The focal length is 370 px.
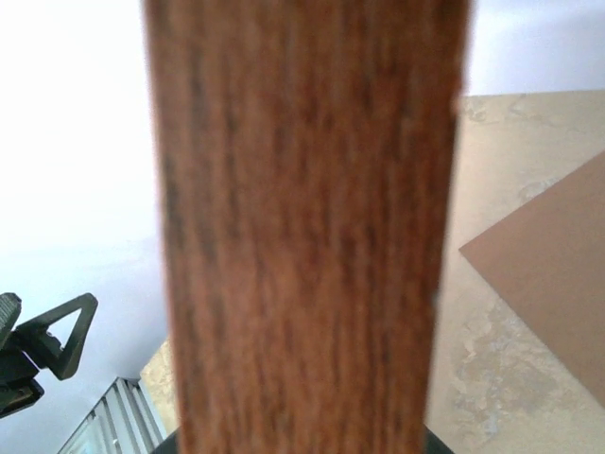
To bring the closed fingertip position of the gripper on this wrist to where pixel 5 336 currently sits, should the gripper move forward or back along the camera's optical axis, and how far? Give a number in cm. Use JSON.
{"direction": "forward", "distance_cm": 15.1}

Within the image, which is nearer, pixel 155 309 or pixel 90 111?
pixel 90 111

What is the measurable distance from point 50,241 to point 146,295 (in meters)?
0.19

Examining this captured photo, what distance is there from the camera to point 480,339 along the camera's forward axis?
371mm

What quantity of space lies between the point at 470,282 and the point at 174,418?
465mm

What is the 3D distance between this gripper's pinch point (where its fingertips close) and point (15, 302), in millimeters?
252

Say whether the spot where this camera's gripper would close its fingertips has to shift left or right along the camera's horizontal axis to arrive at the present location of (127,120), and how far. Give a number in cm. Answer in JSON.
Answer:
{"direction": "left", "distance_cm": 29.1}

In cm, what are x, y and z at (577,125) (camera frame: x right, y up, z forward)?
(33.9, 12.3, 45.2)

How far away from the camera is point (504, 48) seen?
19.52 inches

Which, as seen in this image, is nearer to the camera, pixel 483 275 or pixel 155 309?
pixel 483 275

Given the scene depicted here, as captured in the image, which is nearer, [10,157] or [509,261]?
[509,261]

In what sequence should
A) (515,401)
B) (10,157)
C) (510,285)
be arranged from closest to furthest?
1. (515,401)
2. (510,285)
3. (10,157)

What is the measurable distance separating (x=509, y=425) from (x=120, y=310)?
626 mm

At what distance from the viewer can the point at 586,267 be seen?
35.5 cm

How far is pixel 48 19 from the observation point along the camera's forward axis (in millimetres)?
518

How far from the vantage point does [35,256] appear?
0.58 metres

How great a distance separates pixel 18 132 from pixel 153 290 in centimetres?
33.6

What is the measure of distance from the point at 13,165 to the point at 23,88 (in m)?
0.11

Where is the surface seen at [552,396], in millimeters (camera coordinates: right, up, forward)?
(212, -146, 311)

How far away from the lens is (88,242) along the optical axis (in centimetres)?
61.6

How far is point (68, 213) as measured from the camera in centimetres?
58.9

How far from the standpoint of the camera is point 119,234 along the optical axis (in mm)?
642

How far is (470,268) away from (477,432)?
171mm

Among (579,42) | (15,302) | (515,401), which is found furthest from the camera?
(579,42)

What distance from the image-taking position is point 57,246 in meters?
0.59

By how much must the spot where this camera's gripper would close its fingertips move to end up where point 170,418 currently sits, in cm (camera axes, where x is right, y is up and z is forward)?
(-20.2, -26.1, 46.3)

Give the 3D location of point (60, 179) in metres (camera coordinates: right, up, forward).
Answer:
(-0.378, 0.071, 0.571)
